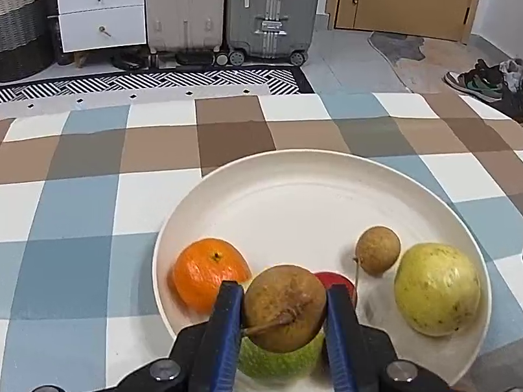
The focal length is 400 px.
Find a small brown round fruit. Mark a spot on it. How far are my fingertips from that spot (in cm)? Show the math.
Where the fingertips would meet: at (282, 295), depth ≈ 13.1 cm
Small brown round fruit: at (377, 248), depth ≈ 27.5 cm
Ahead = object depth - fingertip depth = 27.5 - 13.1 = 14.4 cm
Right of the fingertips ≈ 6.7 cm
Down from the fingertips ≈ 0.6 cm
Total distance = sqrt(ahead^2 + right^2 + down^2) = sqrt(14.4^2 + 6.7^2 + 0.6^2) = 15.9 cm
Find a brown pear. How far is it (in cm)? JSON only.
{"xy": [286, 307], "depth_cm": 11.5}
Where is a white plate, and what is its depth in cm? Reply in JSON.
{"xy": [295, 198], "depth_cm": 33.4}
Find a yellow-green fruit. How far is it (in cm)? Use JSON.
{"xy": [437, 290], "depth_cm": 22.3}
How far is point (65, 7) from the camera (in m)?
1.45
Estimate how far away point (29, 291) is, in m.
0.25
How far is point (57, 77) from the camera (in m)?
1.63
